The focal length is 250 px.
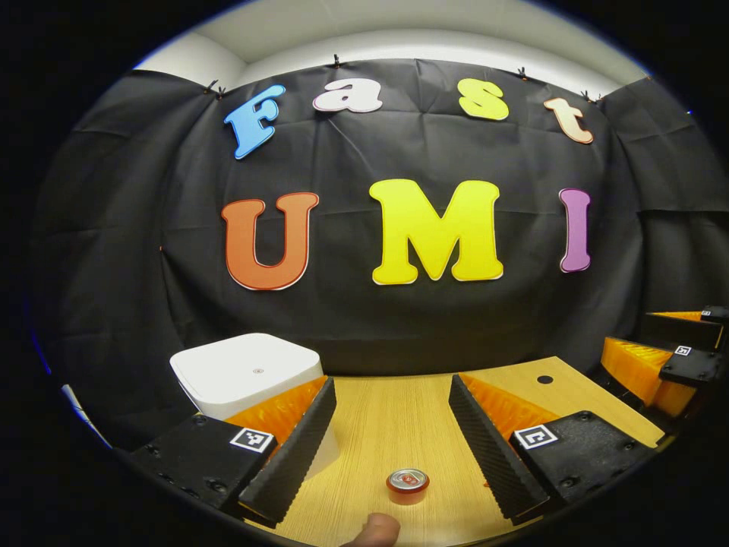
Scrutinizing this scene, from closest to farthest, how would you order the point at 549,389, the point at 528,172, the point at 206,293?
the point at 549,389
the point at 528,172
the point at 206,293

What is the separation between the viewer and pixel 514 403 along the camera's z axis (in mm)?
86

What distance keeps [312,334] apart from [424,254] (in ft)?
1.181

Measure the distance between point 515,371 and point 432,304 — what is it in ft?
1.244

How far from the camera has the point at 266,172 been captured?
602 millimetres

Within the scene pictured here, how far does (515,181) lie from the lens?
52.1 cm

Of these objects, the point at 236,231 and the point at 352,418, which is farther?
the point at 236,231

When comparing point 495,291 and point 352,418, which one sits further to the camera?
point 495,291

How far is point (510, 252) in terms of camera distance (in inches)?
20.97

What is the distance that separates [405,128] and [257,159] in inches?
17.39

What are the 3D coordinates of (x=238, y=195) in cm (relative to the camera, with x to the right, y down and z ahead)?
(-37.3, -25.6, 61.0)

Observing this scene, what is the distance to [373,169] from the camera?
56.7 cm

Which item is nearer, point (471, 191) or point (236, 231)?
point (471, 191)

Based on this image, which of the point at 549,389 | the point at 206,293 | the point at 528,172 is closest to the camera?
the point at 549,389

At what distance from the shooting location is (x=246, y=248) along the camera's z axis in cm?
60.5

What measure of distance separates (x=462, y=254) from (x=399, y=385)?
1.406ft

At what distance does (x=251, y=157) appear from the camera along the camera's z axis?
608mm

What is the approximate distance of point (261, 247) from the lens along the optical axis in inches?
23.65

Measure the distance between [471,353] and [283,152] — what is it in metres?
0.847

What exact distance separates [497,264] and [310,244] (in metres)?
0.469

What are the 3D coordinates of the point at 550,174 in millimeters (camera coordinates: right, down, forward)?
(539, -347, 507)

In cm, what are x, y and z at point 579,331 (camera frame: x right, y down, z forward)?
(66.9, 20.8, 52.3)

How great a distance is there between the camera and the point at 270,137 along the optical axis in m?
0.602
